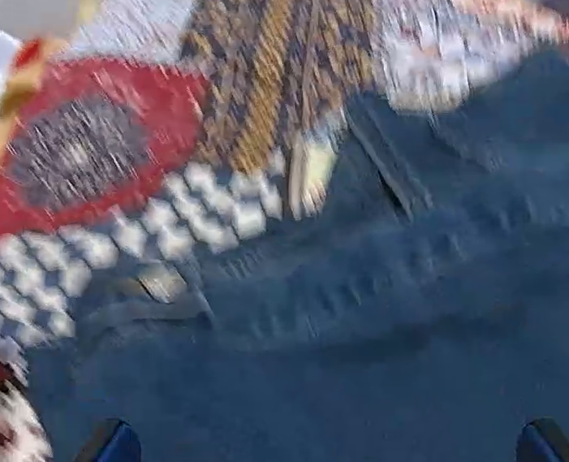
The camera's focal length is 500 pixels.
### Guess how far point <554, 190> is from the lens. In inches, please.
9.2 inches

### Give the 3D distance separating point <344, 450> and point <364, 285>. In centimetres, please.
7.7 centimetres

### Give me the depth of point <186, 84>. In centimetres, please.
42.6 centimetres

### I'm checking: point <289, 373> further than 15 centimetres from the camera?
Yes

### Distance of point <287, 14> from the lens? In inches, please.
18.5 inches

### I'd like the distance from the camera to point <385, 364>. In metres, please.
0.201 metres

